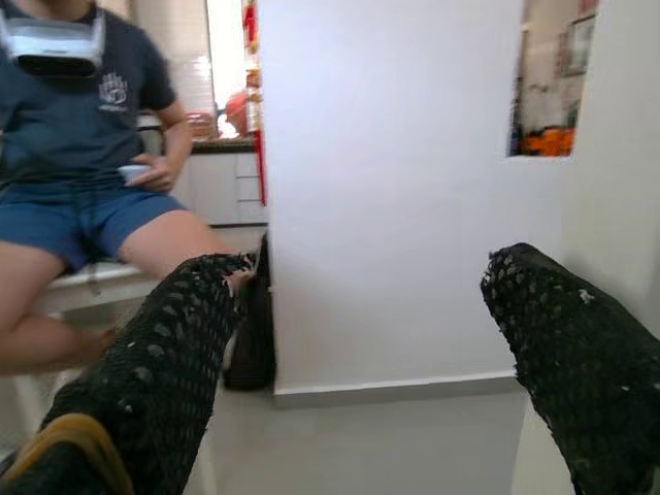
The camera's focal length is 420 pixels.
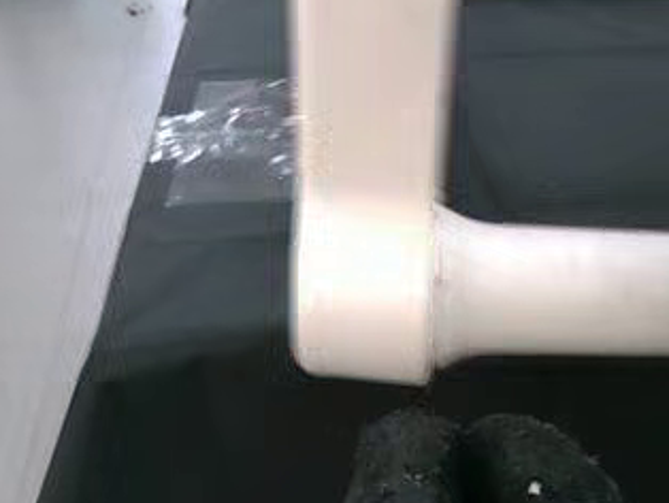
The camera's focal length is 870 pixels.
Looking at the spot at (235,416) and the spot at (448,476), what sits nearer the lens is the spot at (448,476).
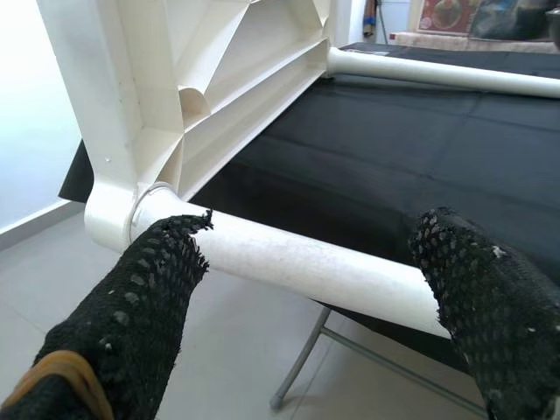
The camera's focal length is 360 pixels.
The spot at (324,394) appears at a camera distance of 82.5 centimetres.
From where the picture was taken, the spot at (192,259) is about 9.2 centimetres away.
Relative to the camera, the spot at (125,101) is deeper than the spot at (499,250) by 14.8 centimetres.
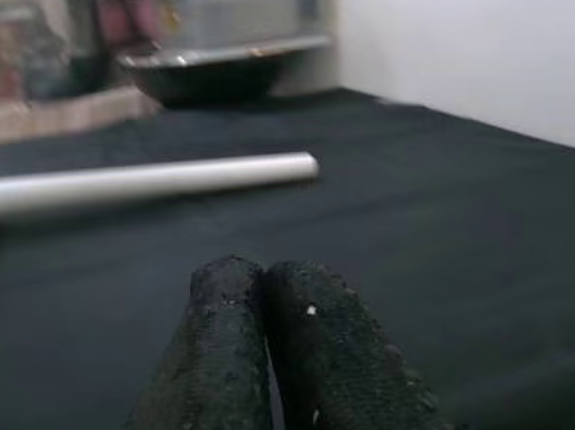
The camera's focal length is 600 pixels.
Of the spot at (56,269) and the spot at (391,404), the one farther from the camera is the spot at (56,269).
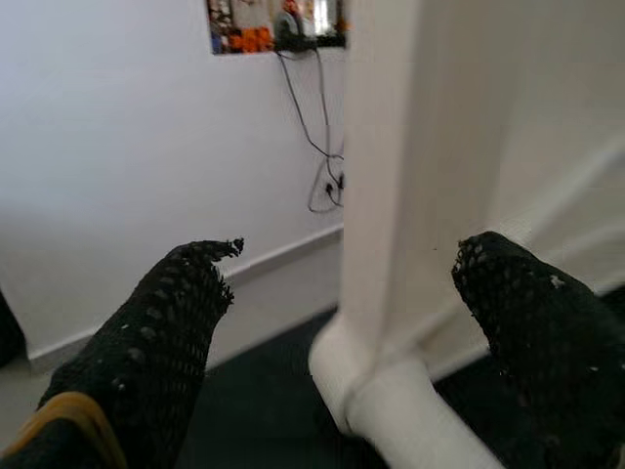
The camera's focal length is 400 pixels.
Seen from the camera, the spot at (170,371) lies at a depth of 6.8 centimetres.
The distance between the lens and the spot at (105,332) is 6.5 centimetres.
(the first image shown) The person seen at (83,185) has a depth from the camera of 105.2 centimetres.
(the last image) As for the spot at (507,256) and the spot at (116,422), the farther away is the spot at (507,256).
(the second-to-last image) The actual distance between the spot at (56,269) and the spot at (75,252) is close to 3.0 centimetres.
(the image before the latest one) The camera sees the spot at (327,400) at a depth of 6.7 centimetres.
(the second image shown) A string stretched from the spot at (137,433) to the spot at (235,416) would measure 3.3 centimetres.
